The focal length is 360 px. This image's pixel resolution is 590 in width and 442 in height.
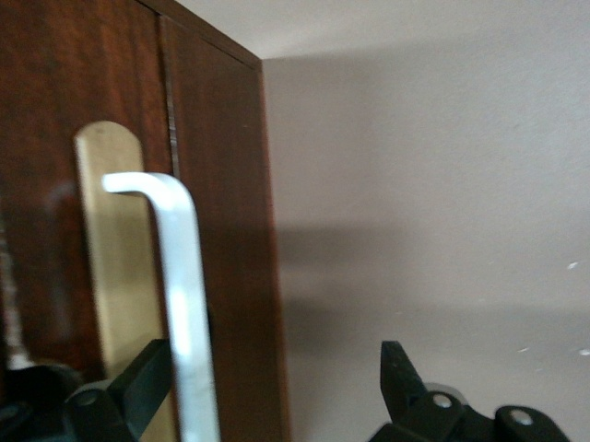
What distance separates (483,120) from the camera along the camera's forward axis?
0.733ft

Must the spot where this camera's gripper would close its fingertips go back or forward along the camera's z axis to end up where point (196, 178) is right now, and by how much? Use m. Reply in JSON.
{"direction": "forward", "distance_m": 0.031}

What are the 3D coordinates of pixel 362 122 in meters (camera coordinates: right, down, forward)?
(0.046, -0.073, 0.251)

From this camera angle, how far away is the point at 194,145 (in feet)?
0.64

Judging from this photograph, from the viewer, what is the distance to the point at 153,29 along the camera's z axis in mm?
169

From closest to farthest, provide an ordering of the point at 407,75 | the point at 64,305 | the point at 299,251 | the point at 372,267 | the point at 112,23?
the point at 64,305 → the point at 112,23 → the point at 407,75 → the point at 372,267 → the point at 299,251

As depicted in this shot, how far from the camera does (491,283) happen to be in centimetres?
23.3

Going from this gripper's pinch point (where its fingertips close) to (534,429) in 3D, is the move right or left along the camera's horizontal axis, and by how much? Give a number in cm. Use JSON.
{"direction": "right", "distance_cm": 7.1}

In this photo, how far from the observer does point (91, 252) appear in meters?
0.13

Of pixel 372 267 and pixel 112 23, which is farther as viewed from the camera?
pixel 372 267

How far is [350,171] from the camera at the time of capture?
25.8 centimetres

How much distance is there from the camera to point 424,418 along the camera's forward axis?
95mm

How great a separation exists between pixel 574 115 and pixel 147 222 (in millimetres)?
241

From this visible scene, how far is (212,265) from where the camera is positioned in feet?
0.68

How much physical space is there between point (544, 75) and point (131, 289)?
251 mm

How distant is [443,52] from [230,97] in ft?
0.46

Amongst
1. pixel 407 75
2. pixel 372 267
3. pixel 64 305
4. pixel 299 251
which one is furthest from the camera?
pixel 299 251

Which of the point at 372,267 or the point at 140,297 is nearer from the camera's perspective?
the point at 140,297

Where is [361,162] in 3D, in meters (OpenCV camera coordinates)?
(0.046, -0.045, 0.255)

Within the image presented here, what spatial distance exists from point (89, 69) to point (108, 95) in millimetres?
11

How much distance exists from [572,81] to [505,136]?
0.04 metres

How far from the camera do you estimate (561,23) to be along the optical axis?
0.667ft

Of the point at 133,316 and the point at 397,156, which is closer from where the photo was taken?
the point at 133,316

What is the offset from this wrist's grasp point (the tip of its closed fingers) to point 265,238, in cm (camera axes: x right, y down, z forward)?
(-1.5, -5.2, 10.7)

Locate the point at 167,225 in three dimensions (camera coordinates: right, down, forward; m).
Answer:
(-0.049, 0.000, 0.133)

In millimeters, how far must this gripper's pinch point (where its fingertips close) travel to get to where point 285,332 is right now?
133

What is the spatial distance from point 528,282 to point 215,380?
202 mm
